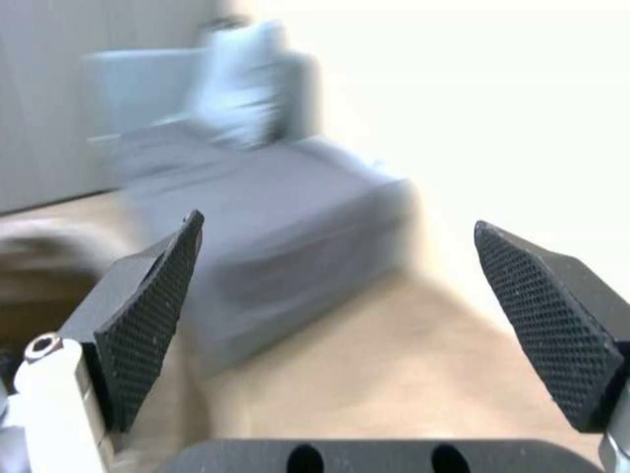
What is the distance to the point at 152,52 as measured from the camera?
1643mm

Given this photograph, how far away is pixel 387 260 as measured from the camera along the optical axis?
3.828 feet

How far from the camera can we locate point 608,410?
0.243ft

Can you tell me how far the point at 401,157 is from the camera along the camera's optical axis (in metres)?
1.139

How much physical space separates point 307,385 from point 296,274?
0.698 ft

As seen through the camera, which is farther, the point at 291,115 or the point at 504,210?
the point at 291,115

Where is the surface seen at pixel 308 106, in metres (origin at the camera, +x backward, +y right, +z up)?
(-1.435, -0.037, 0.438)

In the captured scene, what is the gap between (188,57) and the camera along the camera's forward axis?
5.650ft

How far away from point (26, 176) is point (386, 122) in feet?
5.737

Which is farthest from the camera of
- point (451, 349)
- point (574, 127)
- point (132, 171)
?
point (132, 171)

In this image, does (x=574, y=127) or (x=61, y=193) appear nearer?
(x=574, y=127)

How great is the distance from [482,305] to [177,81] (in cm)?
164.9

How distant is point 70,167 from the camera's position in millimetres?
1681

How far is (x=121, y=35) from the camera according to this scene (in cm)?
165.5

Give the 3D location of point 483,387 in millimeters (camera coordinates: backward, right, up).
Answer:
(-806, 421, -282)

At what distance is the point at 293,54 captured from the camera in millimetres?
1378

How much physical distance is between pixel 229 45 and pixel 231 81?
0.124 m

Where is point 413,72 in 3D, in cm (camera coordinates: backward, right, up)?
(-104.3, 31.4, 40.3)

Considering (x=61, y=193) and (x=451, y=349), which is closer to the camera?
(x=451, y=349)

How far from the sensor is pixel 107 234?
1458 mm

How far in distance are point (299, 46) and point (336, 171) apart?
60.6cm

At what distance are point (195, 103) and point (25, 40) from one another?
2.530ft

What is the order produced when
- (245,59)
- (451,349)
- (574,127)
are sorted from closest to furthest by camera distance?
(574,127) → (451,349) → (245,59)
